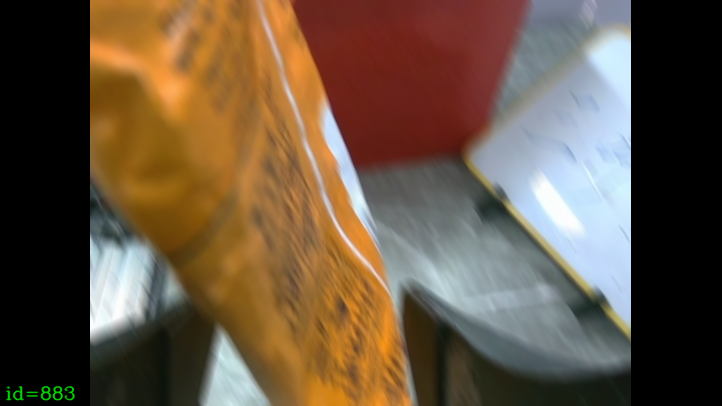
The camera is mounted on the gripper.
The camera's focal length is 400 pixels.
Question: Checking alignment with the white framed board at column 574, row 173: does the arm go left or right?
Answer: right

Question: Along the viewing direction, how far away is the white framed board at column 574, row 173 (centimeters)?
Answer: 42.1 centimeters

